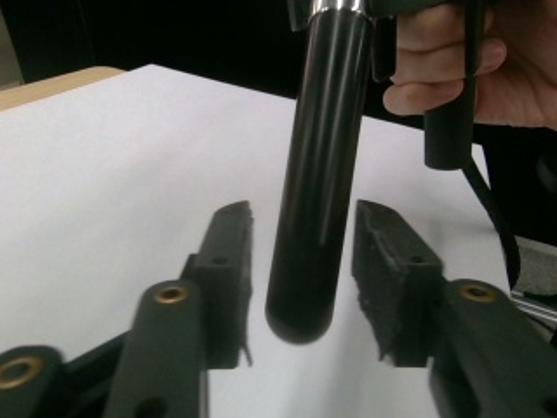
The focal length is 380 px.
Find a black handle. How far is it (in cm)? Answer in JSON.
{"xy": [305, 263], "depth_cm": 7.8}
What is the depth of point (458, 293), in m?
0.071
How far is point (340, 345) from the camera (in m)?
0.210
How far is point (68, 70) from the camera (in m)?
1.294
